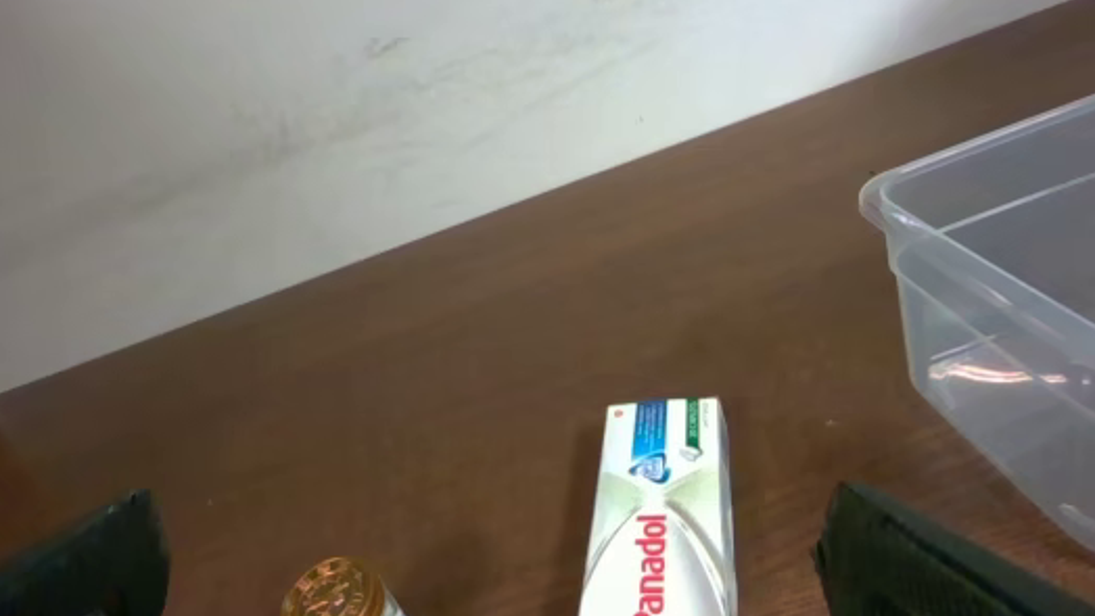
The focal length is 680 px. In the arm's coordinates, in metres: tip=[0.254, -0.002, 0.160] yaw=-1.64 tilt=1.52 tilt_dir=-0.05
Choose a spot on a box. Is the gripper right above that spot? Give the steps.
Box: at (657, 585)
Where the gripper would land: below the image
Gap right in the image ≈ 0.009 m
Gap up in the image ≈ 0.086 m
Image right, in the arm's axes = (cos(yaw), sin(yaw)) = (cos(-1.64), sin(-1.64)) = (-0.069, -0.998)
Image up, in the arm's axes = (-sin(yaw), cos(yaw)) = (0.998, -0.069)
Move = gap right · image right + gap up · image up = 0.009 · (-0.069, -0.998) + 0.086 · (0.998, -0.069) = (0.085, -0.015) m
Target = tip + move = (0.254, -0.002) + (0.085, -0.015) = (0.339, -0.017) m
Distance to move = √(0.085² + (-0.015)²) = 0.086 m
Lined up (within 0.02 m)? 0.086 ≥ 0.02, so no
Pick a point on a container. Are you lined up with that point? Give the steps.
Container: at (1020, 218)
Where the gripper would land: below the image
Gap right in the image ≈ 0.194 m
Gap up in the image ≈ 0.191 m
Image right, in the arm's axes = (cos(yaw), sin(yaw)) = (cos(-1.64), sin(-1.64)) = (-0.069, -0.998)
Image up, in the arm's axes = (-sin(yaw), cos(yaw)) = (0.998, -0.069)
Move = gap right · image right + gap up · image up = 0.194 · (-0.069, -0.998) + 0.191 · (0.998, -0.069) = (0.177, -0.207) m
Target = tip + move = (0.254, -0.002) + (0.177, -0.207) = (0.431, -0.209) m
Distance to move = √(0.177² + (-0.207)²) = 0.272 m
Lined up (within 0.02 m)? 0.272 ≥ 0.02, so no
